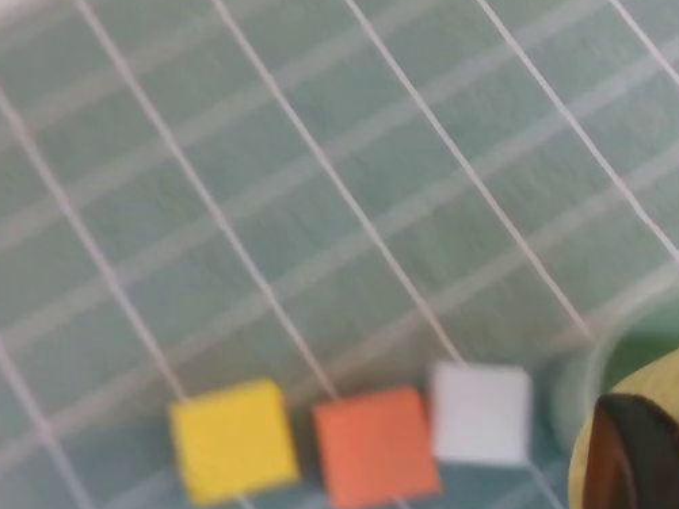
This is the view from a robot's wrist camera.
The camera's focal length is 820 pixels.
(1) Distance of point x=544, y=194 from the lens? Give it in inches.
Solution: 13.8 inches
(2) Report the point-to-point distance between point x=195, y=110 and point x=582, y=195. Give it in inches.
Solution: 6.7 inches
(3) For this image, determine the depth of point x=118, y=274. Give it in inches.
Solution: 13.3 inches
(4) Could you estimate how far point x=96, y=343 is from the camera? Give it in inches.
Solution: 13.0 inches
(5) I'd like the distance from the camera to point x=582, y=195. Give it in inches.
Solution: 13.8 inches
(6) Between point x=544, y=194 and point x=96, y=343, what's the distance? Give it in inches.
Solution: 7.6 inches
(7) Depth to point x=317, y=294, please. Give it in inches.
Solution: 13.2 inches
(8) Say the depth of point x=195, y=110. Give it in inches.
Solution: 14.0 inches
